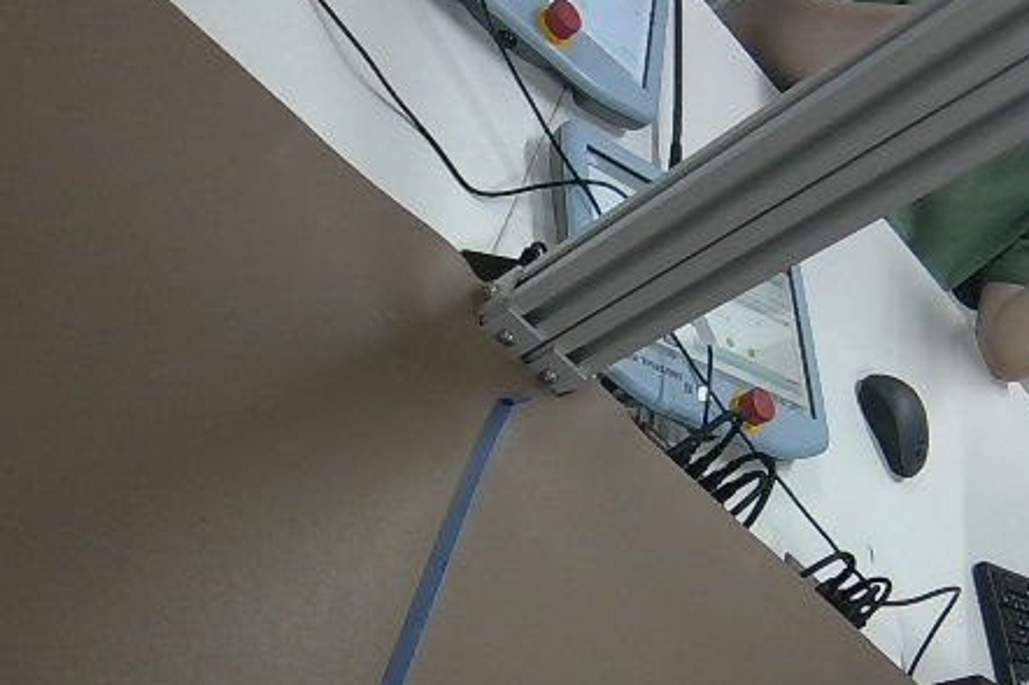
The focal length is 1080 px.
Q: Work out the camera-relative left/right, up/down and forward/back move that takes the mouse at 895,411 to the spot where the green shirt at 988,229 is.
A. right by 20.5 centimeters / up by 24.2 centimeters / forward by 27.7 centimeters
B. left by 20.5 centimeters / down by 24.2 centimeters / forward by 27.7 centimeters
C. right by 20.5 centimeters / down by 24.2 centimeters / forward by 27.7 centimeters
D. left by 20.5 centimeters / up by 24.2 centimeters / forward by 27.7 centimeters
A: A. right by 20.5 centimeters / up by 24.2 centimeters / forward by 27.7 centimeters
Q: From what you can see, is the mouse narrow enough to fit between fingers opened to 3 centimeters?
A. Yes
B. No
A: B. No
